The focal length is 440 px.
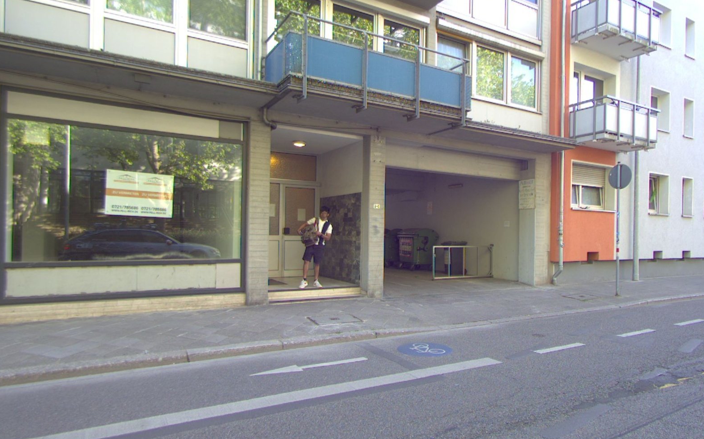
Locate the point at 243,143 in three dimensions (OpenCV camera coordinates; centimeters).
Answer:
(-199, -134, 825)

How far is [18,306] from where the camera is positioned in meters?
6.67

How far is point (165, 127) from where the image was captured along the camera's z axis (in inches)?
302

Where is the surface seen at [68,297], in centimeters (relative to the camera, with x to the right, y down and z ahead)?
(-437, 116, 697)

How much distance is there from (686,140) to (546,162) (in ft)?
24.9

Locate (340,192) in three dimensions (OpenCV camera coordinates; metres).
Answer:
(-0.27, -0.61, 10.45)

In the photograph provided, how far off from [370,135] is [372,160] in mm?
516

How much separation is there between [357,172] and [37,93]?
5.70 m

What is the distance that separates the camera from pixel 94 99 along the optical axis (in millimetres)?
7164

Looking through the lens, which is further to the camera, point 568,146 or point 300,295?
point 568,146

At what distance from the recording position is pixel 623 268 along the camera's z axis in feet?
46.1

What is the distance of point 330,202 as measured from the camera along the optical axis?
1081 cm

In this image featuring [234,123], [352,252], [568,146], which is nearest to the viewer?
[234,123]

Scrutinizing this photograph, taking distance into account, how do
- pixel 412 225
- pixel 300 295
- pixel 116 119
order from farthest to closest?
pixel 412 225
pixel 300 295
pixel 116 119

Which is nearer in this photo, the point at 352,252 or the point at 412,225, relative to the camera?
the point at 352,252

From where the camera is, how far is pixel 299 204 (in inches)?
449

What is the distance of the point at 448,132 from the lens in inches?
399

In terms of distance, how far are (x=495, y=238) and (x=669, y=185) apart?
23.6 feet

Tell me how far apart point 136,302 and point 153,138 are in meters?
2.83

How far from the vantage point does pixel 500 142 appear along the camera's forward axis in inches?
442

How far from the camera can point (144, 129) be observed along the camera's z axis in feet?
24.7

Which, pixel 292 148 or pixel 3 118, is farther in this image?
pixel 292 148

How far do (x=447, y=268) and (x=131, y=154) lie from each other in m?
10.0
